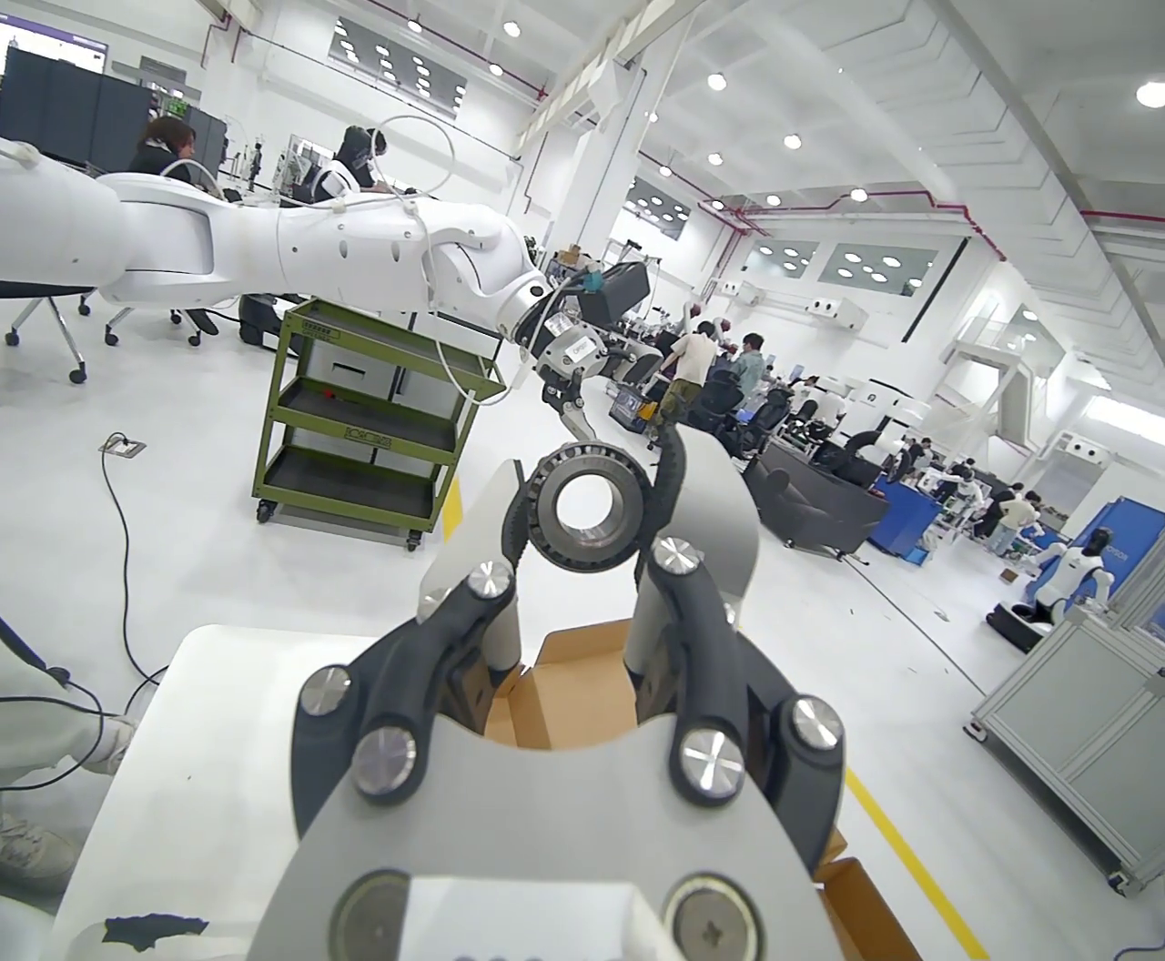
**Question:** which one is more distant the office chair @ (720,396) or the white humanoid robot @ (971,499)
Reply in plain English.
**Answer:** Farther: the white humanoid robot

